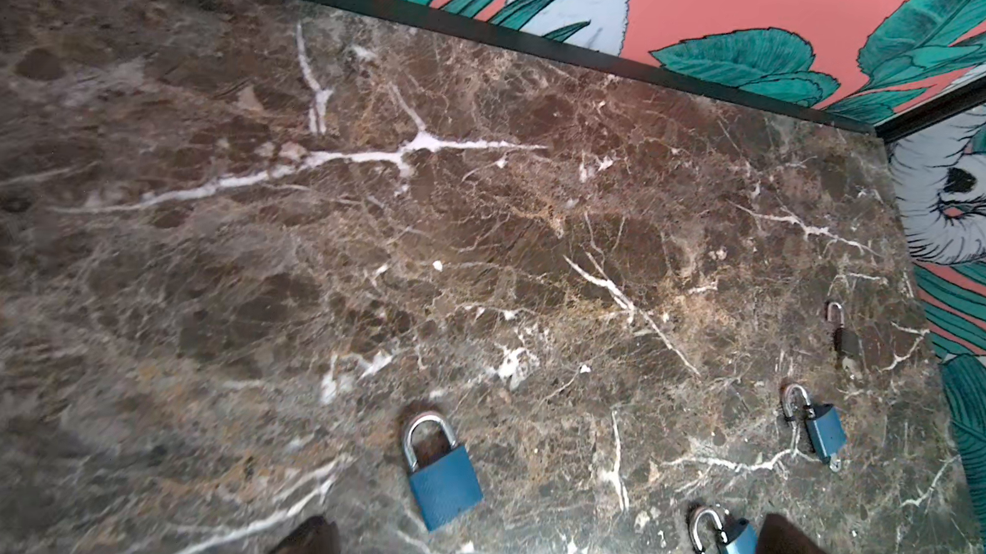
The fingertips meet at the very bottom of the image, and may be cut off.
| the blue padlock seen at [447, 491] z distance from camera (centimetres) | 26 |
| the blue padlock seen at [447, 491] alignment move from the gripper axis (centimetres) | left 6, down 13 |
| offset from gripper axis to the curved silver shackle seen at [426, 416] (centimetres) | left 7, down 9 |
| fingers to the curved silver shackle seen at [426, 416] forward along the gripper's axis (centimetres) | 14 |
